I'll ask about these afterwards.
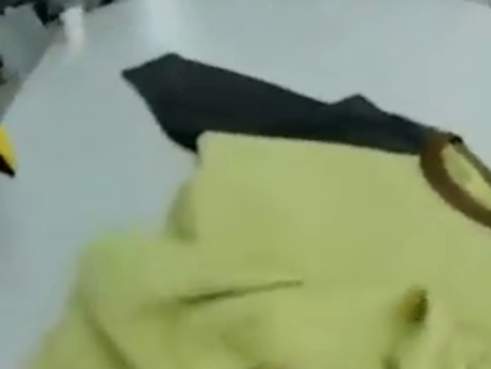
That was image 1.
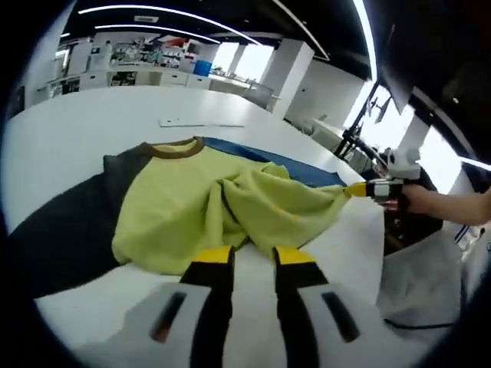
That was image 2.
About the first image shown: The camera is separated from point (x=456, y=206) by 223 millimeters.
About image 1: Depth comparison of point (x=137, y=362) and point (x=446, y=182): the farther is point (x=446, y=182).
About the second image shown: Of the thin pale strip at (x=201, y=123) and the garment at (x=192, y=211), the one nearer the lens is the garment.
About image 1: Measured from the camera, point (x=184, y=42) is 621 millimeters away.
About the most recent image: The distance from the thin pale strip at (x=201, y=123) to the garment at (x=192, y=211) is 341 millimeters.
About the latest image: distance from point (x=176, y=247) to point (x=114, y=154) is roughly 211 millimeters
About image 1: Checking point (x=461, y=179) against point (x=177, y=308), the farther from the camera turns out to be point (x=461, y=179).
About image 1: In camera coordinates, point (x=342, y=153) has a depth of 286 millimeters.
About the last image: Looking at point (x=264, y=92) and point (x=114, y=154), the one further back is point (x=264, y=92).
